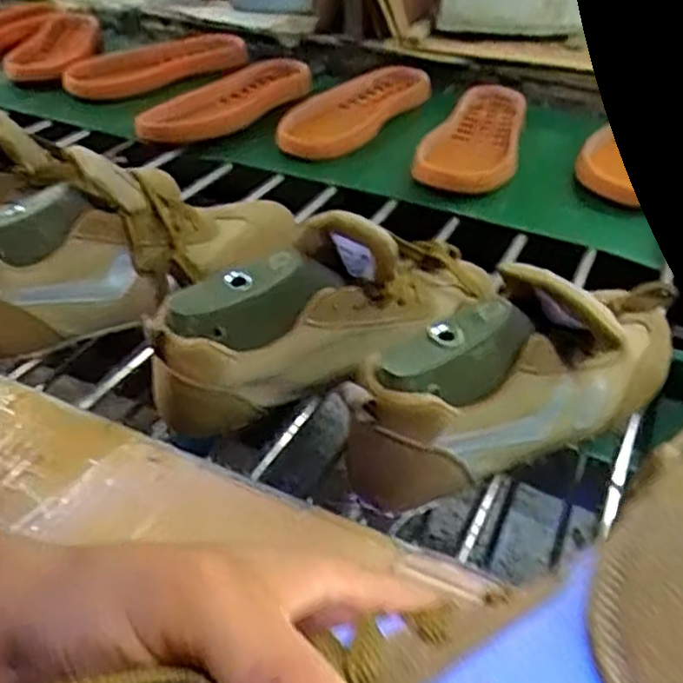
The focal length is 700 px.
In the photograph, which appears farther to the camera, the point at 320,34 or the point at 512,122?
the point at 320,34

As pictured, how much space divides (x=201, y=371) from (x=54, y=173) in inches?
10.69

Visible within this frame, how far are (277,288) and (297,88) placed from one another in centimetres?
67.7

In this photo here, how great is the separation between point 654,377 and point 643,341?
29 mm

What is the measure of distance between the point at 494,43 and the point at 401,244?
0.681 m

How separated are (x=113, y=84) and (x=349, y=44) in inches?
14.70

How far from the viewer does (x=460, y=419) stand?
1.320 ft

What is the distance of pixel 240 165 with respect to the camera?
86.0 centimetres

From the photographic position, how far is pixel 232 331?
0.449 metres

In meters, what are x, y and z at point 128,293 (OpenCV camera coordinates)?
(-0.169, -0.038, 0.553)

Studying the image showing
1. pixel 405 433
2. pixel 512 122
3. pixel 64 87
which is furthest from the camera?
pixel 64 87

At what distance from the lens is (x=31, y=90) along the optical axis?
1.026 meters

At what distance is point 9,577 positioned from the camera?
19.3cm

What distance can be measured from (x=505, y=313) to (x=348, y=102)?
663mm

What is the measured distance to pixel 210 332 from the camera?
0.440m

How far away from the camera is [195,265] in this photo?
57.6 centimetres

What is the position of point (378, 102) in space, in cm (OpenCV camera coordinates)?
(5.2, -33.6, 97.9)

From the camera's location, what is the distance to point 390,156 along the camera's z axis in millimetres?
866

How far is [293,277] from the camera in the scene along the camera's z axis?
453 millimetres

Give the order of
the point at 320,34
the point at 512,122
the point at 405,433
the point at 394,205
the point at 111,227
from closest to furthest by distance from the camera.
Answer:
1. the point at 405,433
2. the point at 111,227
3. the point at 394,205
4. the point at 512,122
5. the point at 320,34

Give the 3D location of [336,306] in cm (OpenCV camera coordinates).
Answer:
(-0.3, -2.3, 46.2)

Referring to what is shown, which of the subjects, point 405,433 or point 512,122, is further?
point 512,122
